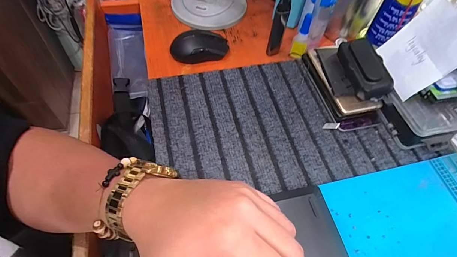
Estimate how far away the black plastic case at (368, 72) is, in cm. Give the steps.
Edges: (350, 41), (379, 97)
True size ≈ 9.7 cm
Size in pixels = √((379 − 350)² + (97 − 41)²) = 63 px
Focal length ≈ 280 px
Depth = focal length × true size ÷ size in pixels = 280 × 9.7 ÷ 63 = 43.1 cm
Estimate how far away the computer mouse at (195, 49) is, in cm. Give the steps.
Edges: (169, 50), (227, 42)
True size ≈ 10.5 cm
Size in pixels = √((227 − 169)² + (50 − 42)²) = 59 px
Depth = focal length × true size ÷ size in pixels = 280 × 10.5 ÷ 59 = 49.8 cm
